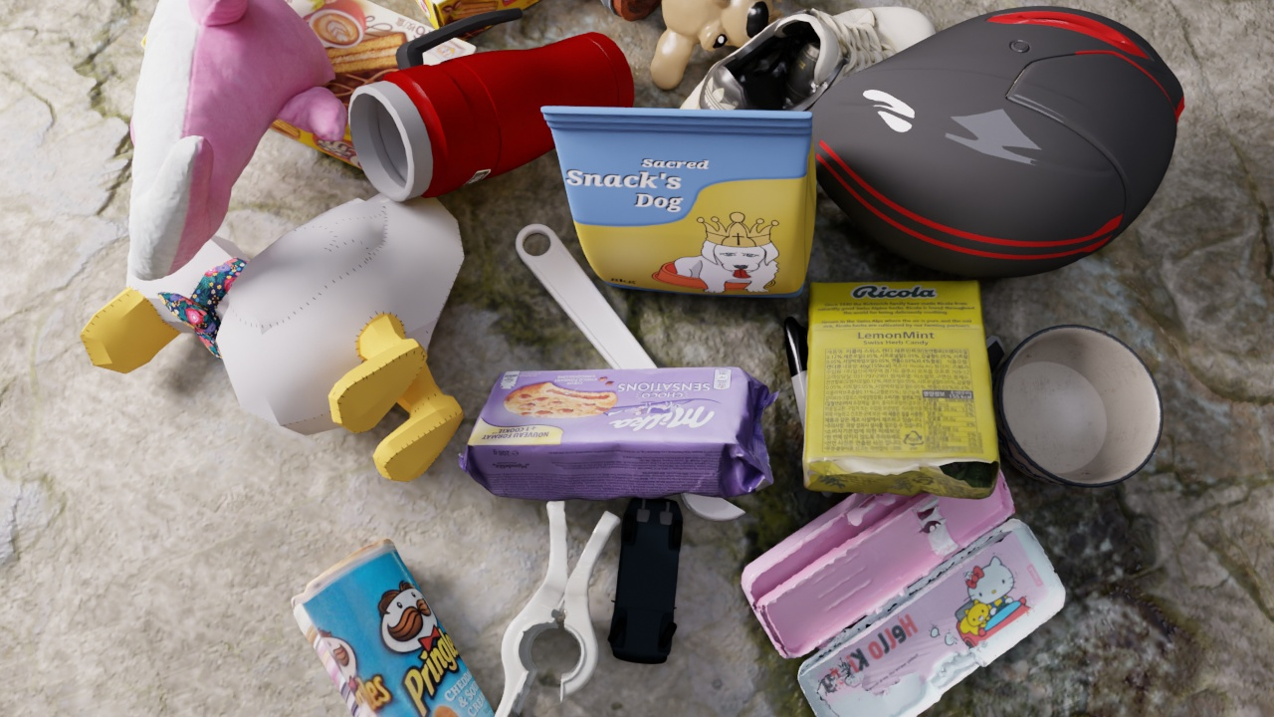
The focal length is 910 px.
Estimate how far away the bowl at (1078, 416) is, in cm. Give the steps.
Edges: (995, 407), (1162, 407)
Real size ≈ 12.1 cm
Size in the image = 1162 - 995 = 167 px
Depth = focal length * real size / size in the image = 910 * 12.1 / 167 = 65.9 cm
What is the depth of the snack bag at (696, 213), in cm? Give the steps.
Edges: (567, 200), (815, 200)
Real size ≈ 16.3 cm
Size in the image = 815 - 567 = 248 px
Depth = focal length * real size / size in the image = 910 * 16.3 / 248 = 59.8 cm
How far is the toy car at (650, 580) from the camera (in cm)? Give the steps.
Edges: (657, 498), (638, 662)
Real size ≈ 11.5 cm
Size in the image = sqrt((657 - 638)^2 + (662 - 498)^2) = 165 px
Depth = focal length * real size / size in the image = 910 * 11.5 / 165 = 63.4 cm
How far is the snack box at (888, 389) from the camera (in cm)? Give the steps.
Edges: (905, 282), (905, 495)
Real size ≈ 14.5 cm
Size in the image = 495 - 282 = 213 px
Depth = focal length * real size / size in the image = 910 * 14.5 / 213 = 61.9 cm
